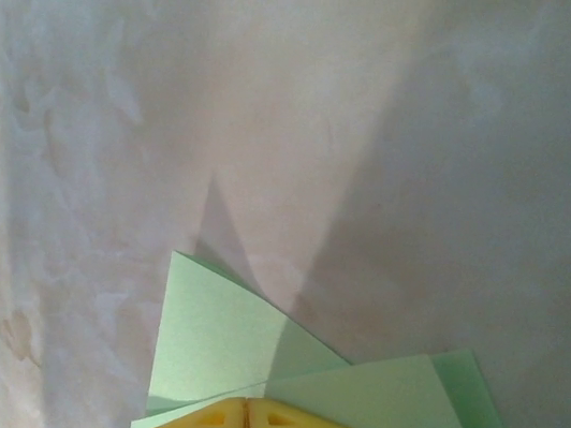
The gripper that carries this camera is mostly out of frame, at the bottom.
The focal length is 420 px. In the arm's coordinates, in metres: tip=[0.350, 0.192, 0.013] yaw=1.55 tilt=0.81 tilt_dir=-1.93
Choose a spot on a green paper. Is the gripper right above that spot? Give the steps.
Green paper: pixel (222, 338)
Going straight down, the gripper lands at: (255, 415)
Offset right in the picture ≈ -0.009 m
Offset up in the picture ≈ 0.017 m
Picture right, in the arm's axes = (cos(yaw), sin(yaw)) = (cos(1.55), sin(1.55)) = (0.021, 1.000)
Picture up, in the arm's axes = (-sin(yaw), cos(yaw)) = (-1.000, 0.021)
Move = offset right × picture right + offset up × picture up = -0.009 × (0.021, 1.000) + 0.017 × (-1.000, 0.021) = (-0.017, -0.009) m
New position = tip + move = (0.350, 0.192) + (-0.017, -0.009) = (0.333, 0.183) m
Length of the move = √((-0.017)² + (-0.009)²) = 0.019 m
Lined up (within 0.02 m)? 0.019 < 0.02, so yes
